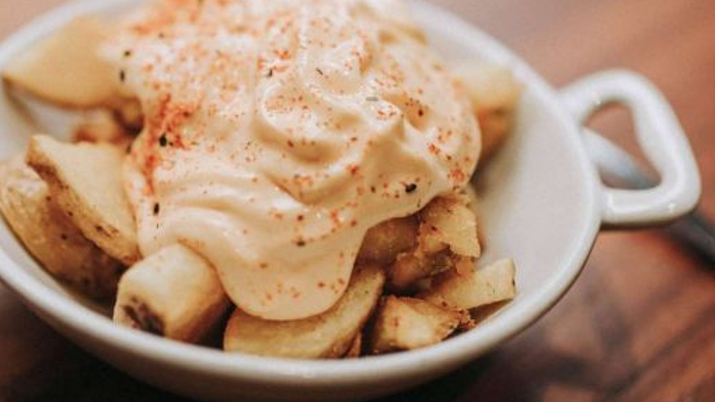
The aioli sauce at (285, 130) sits 28.8 centimeters from the camera.
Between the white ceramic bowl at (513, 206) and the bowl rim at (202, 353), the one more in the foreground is the bowl rim.
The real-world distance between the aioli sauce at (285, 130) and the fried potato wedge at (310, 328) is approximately 4.6 centimeters.
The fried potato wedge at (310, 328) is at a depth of 27.6 centimeters.
